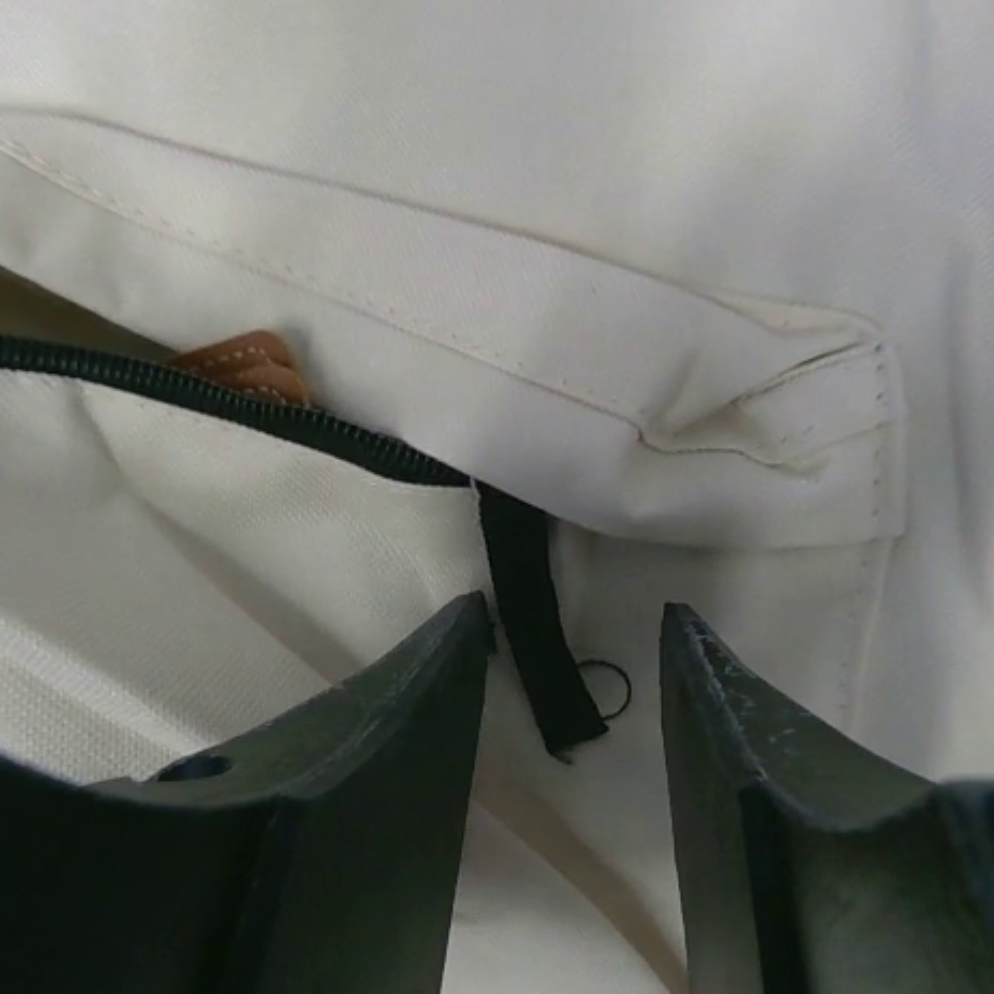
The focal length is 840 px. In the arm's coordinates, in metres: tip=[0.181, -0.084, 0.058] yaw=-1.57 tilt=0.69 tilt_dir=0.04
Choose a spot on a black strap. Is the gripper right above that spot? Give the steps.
Black strap: pixel (516, 531)
Spot straight below the gripper: (573, 620)
Offset right in the picture: about -0.008 m
Offset up in the picture: about 0.018 m
Picture right, in the arm's axes = (cos(yaw), sin(yaw)) = (cos(-1.57), sin(-1.57)) = (0.001, -1.000)
Picture up, in the arm's axes = (-sin(yaw), cos(yaw)) = (1.000, 0.001)
Move = offset right * picture right + offset up * picture up = -0.008 * (0.001, -1.000) + 0.018 * (1.000, 0.001) = (0.018, 0.008) m
Goal = tip + move = (0.181, -0.084) + (0.018, 0.008) = (0.199, -0.076) m
Length of the move = sqrt(0.018^2 + 0.008^2) = 0.01970 m
Lined up (within 0.02 m)? 0.01970 < 0.02, so yes
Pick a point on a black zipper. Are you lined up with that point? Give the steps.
Black zipper: pixel (305, 428)
Spot straight below the gripper: (573, 620)
Offset right in the picture: about -0.042 m
Offset up in the picture: about 0.035 m
Picture right, in the arm's axes = (cos(yaw), sin(yaw)) = (cos(-1.57), sin(-1.57)) = (0.001, -1.000)
Picture up, in the arm's axes = (-sin(yaw), cos(yaw)) = (1.000, 0.001)
Move = offset right * picture right + offset up * picture up = -0.042 * (0.001, -1.000) + 0.035 * (1.000, 0.001) = (0.035, 0.042) m
Goal = tip + move = (0.181, -0.084) + (0.035, 0.042) = (0.216, -0.042) m
Length of the move = sqrt(0.035^2 + 0.042^2) = 0.055 m
Lined up (within 0.02 m)? 0.055 >= 0.02, so no
